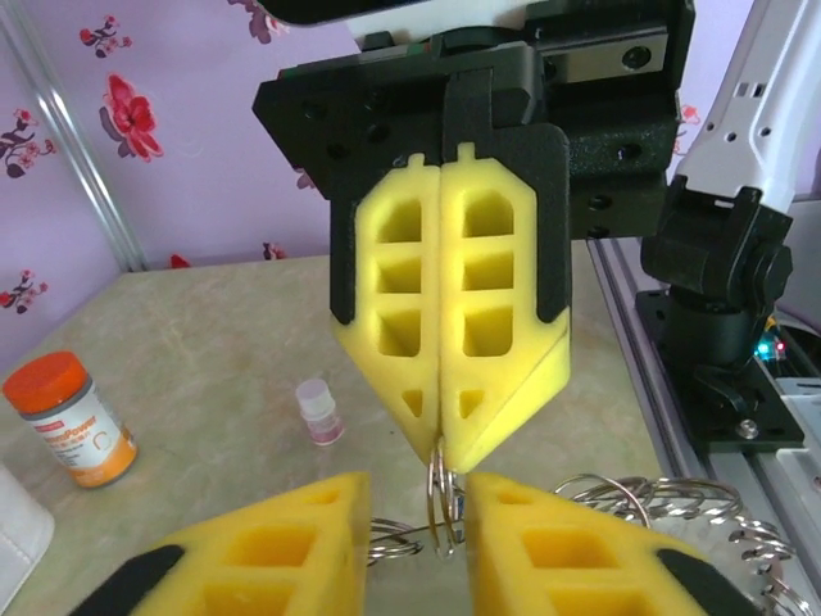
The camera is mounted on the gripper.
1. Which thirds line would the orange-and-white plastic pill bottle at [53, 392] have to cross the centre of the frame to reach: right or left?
Right
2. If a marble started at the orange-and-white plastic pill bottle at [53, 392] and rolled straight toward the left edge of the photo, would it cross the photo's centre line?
No
